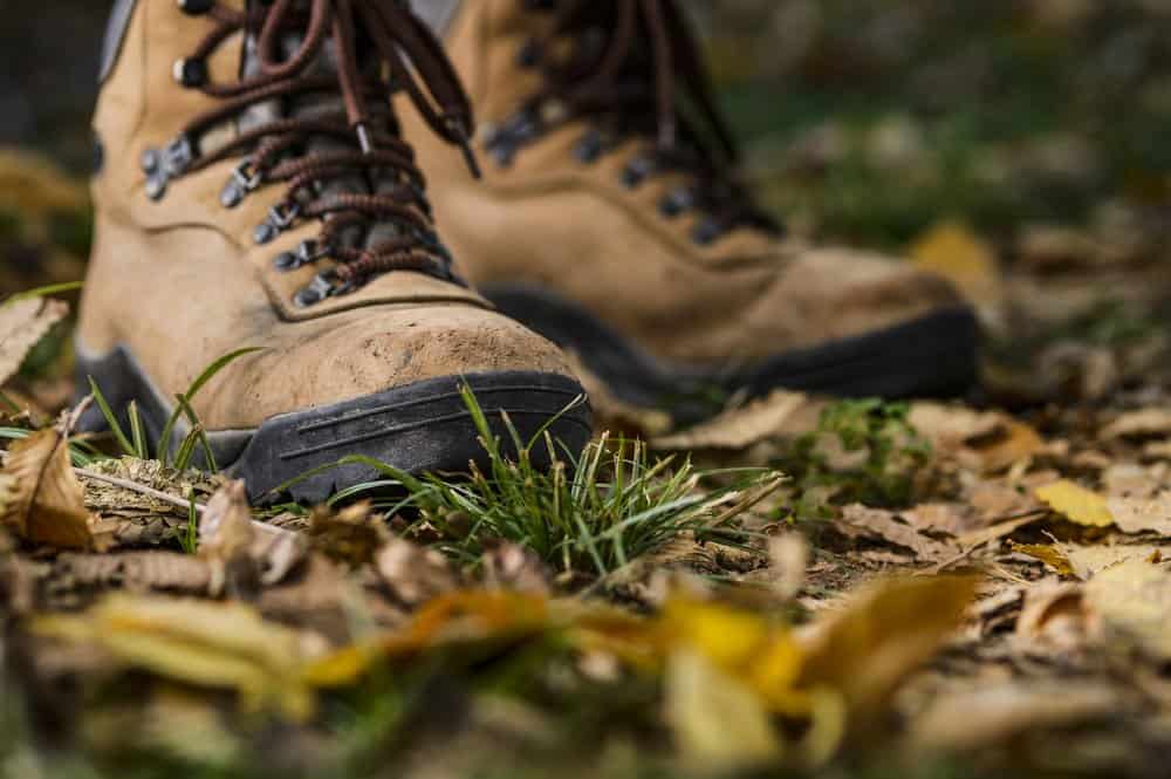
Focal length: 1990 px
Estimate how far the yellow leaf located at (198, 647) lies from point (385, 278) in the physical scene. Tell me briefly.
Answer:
Close to 35 centimeters.
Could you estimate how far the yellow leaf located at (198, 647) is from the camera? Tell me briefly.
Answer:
64 centimeters.
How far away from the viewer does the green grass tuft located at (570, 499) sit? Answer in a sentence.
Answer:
I'd say 82 centimeters.
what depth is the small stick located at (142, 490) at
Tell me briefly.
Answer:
Depth: 83 centimeters.
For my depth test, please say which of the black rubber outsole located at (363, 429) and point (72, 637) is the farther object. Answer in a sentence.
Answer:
The black rubber outsole located at (363, 429) lies farther out.
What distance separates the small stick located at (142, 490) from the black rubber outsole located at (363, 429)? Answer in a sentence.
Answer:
That's roughly 10 centimeters.
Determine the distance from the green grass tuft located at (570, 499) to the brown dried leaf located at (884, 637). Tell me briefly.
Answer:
About 21 centimeters, straight-line.
